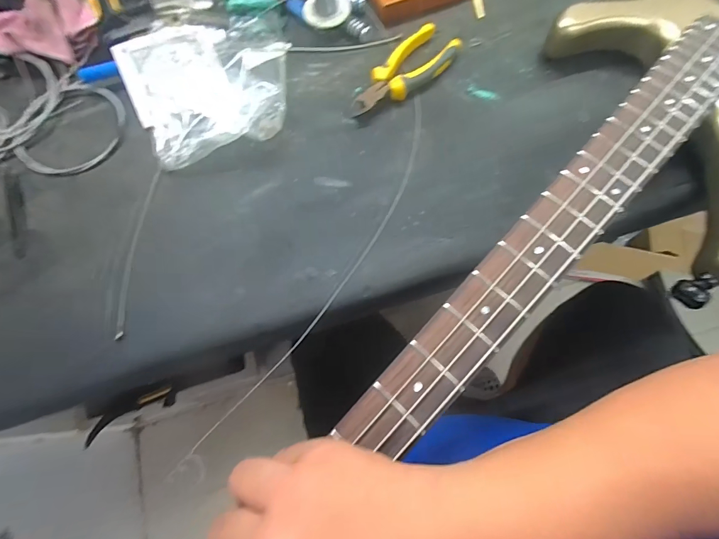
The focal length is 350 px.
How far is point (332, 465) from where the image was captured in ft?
0.574

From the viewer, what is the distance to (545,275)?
25.7cm

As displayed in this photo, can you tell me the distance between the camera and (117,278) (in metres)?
0.324

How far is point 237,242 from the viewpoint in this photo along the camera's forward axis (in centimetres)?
33.5

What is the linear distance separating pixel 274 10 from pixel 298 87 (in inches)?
3.61

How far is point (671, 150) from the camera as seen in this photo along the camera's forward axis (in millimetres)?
287

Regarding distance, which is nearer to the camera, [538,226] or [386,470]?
[386,470]

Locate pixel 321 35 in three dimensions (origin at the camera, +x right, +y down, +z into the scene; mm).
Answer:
(-46, -284, 423)

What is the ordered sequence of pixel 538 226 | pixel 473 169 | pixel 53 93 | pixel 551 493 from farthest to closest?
pixel 53 93
pixel 473 169
pixel 538 226
pixel 551 493

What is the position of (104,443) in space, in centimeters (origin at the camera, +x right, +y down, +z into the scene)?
(-54.7, 37.4, 75.0)

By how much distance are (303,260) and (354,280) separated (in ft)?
0.169

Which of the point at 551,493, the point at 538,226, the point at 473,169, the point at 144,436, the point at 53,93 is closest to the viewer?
the point at 551,493

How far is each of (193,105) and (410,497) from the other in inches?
16.45

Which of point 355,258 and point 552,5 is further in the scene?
point 552,5

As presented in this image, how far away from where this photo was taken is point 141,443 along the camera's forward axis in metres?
0.955

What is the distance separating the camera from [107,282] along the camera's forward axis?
321mm

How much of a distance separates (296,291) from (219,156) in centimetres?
17.4

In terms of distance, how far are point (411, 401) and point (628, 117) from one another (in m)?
0.301

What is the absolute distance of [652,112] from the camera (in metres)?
0.300

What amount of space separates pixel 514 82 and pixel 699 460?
1.226 ft

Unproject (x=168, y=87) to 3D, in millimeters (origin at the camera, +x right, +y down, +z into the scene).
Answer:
(-214, -204, 391)

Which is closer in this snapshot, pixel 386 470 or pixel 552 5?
pixel 386 470

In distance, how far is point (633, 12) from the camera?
353 mm
